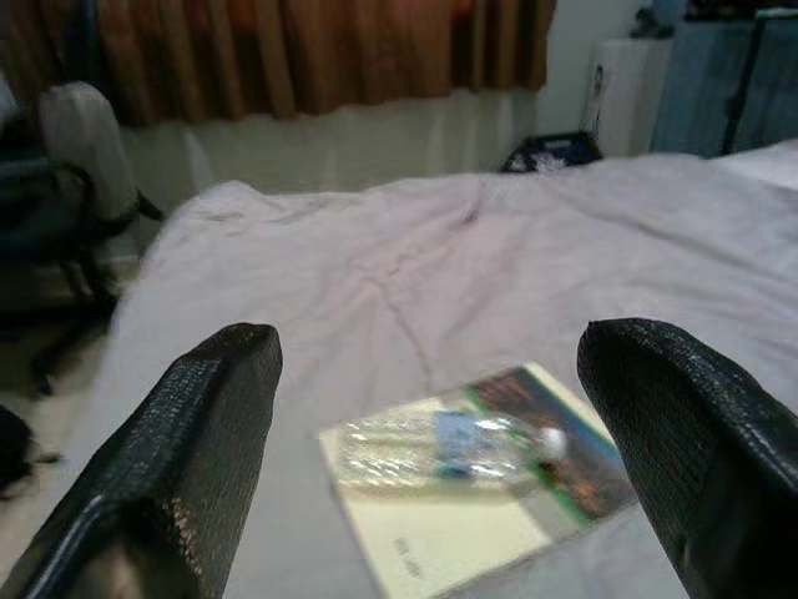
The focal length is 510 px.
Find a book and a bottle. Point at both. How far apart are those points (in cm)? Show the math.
Book: at (481, 499), depth ≈ 45.6 cm
Bottle: at (438, 447), depth ≈ 48.7 cm
Difference in the image plane ≈ 5.4 cm
Depth difference = 48.7 - 45.6 = 3.1 cm
Distance = √(difference in the image plane² + depth difference²) = √(5.4² + 3.1²) = 6.2 cm
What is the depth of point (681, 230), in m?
0.927
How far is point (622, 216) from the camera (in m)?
0.991
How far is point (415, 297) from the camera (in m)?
0.761
